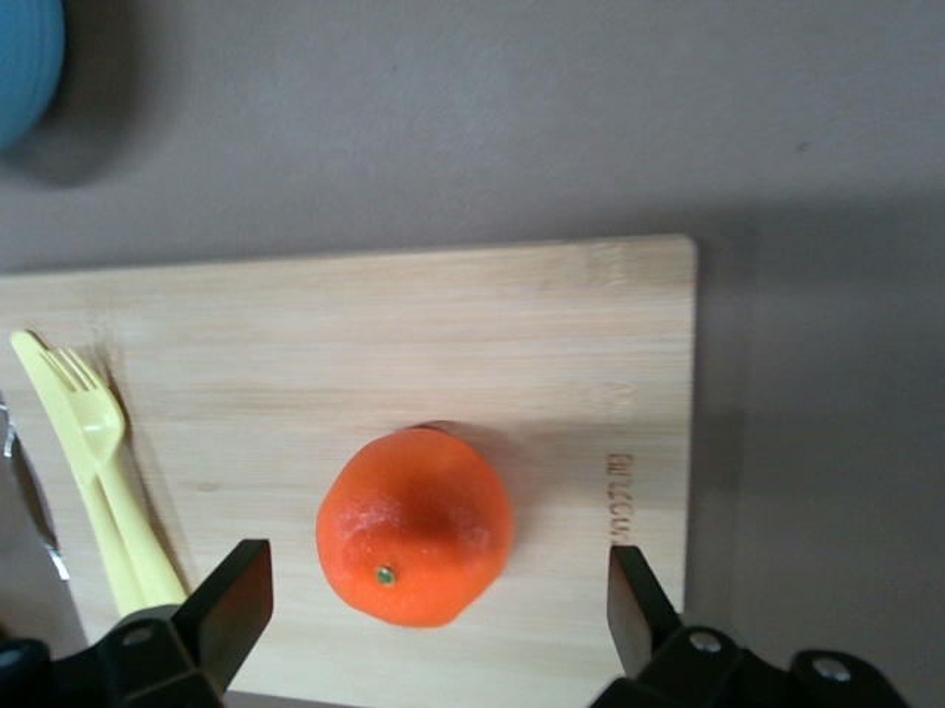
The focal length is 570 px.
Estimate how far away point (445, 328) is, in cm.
23.2
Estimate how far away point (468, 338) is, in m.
0.231
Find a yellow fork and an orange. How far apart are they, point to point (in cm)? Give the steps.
Yellow fork: pixel (90, 443), depth ≈ 27.4 cm
Orange: pixel (415, 528), depth ≈ 19.7 cm
Gap in the image plane ≈ 16.7 cm
Depth gap = 27.4 − 19.7 = 7.7 cm
Total distance = √(gap in the image plane² + depth gap²) = √(16.7² + 7.7²) = 18.4 cm
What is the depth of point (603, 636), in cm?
26.3
